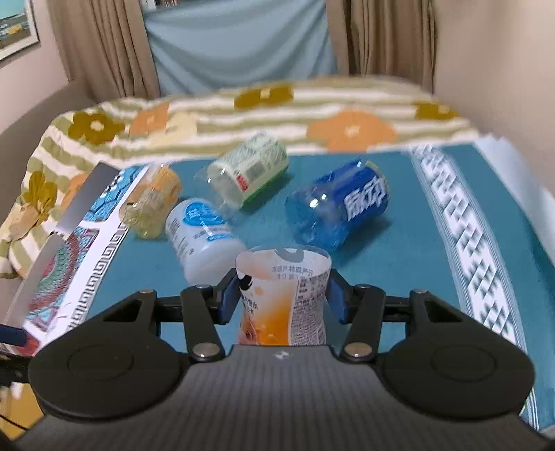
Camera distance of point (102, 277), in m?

0.260 m or so.

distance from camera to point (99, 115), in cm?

It's roughly 106.1 cm from the lens.

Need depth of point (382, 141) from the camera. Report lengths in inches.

About 27.7 in.

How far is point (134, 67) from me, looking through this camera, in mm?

About 1218 mm from the camera.

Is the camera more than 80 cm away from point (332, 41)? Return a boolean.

true

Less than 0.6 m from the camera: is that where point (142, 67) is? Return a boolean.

false

